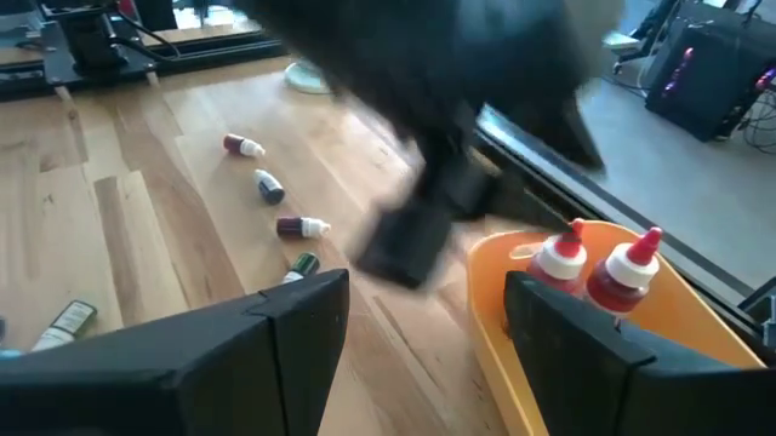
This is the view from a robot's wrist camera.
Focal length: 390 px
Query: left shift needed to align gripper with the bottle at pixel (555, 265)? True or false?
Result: false
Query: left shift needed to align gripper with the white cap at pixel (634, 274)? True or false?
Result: false
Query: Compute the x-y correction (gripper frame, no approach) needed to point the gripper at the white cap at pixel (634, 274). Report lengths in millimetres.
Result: Move the gripper 142 millimetres right and 65 millimetres down.
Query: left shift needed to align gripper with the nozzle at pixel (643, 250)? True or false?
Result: false
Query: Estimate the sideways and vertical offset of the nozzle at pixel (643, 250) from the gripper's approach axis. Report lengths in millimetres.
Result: To line the gripper up with the nozzle at pixel (643, 250) in its own frame, it should move 144 millimetres right and 48 millimetres down.
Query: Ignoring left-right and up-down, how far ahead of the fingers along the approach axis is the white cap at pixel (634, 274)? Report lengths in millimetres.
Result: 125 millimetres more.
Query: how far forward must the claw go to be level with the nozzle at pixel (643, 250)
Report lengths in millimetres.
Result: Approx. 126 millimetres.
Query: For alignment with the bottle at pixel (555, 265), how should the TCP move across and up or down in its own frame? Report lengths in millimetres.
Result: To line the gripper up with the bottle at pixel (555, 265) in its own frame, it should move 92 millimetres right and 61 millimetres down.
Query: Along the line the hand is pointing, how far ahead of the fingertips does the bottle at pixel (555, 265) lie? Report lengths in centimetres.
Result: Approximately 12.9 centimetres.
